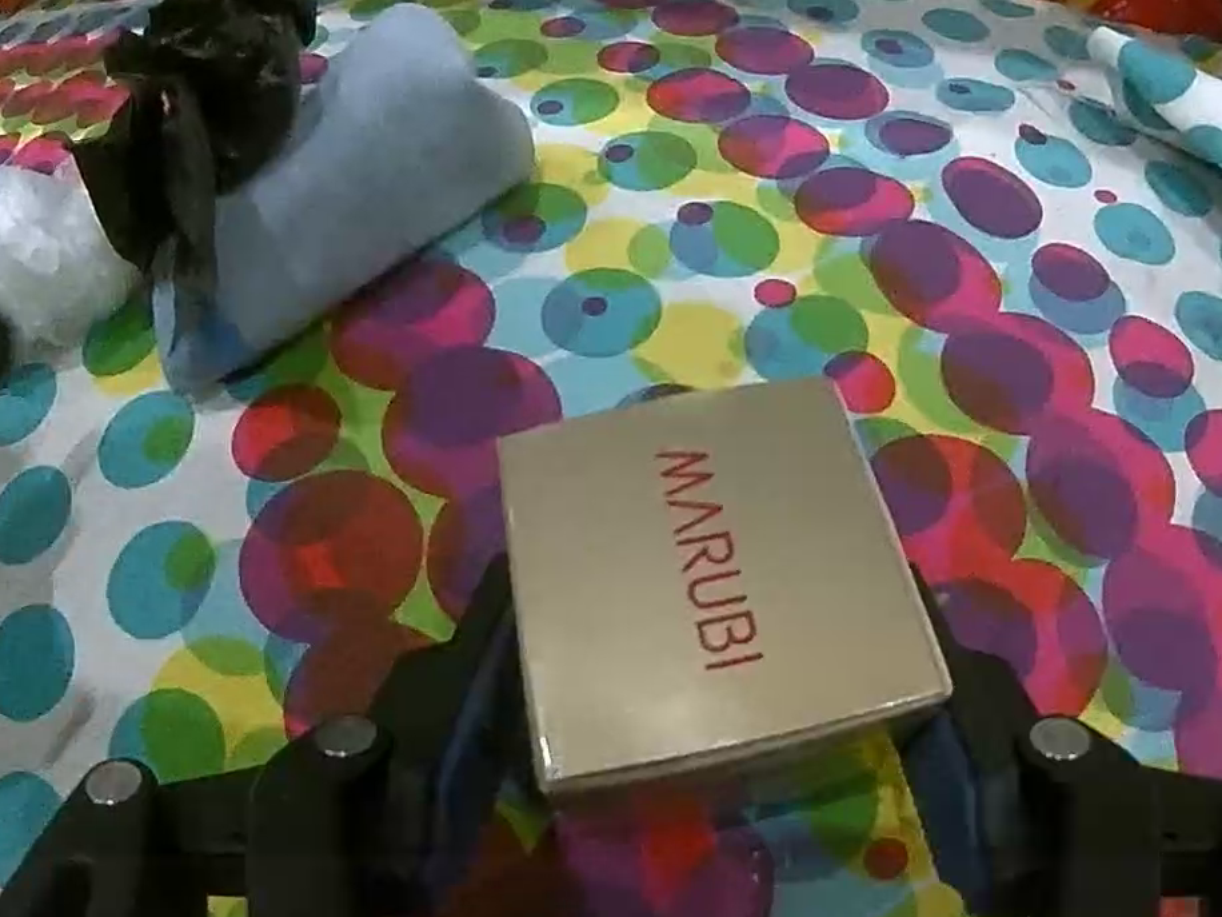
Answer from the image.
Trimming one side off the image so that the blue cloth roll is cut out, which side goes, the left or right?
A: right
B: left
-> B
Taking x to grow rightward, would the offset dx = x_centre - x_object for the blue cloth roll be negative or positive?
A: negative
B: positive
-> B
